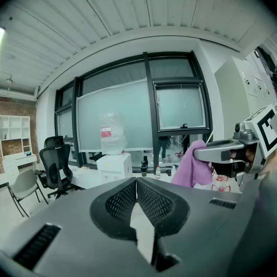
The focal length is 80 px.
nearest pick (the dispenser seen at (x=114, y=165), the spot at pixel (x=192, y=158)): The spot at pixel (x=192, y=158).
range to the spot at pixel (x=175, y=141): 1377 mm.
viewer distance to the spot at pixel (x=148, y=140): 1333 mm.
front-most of the spot at pixel (x=100, y=149), the spot at pixel (x=154, y=99): The spot at pixel (x=154, y=99).
the spot at pixel (x=183, y=74) distance from lens: 1151 mm.
estimated depth of the spot at pixel (x=153, y=100): 1193 mm.
